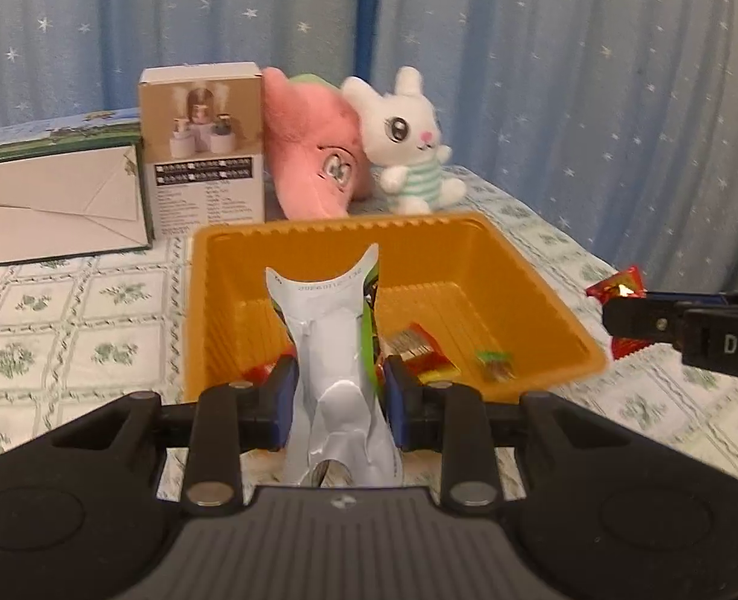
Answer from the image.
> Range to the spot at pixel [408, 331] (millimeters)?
342
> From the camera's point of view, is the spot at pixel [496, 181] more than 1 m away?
nope
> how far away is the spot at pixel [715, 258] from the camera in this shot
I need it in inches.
36.5
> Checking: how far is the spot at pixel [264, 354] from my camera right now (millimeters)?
343
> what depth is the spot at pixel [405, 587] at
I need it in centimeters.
4.7
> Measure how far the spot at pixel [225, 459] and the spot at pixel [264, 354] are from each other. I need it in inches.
10.9
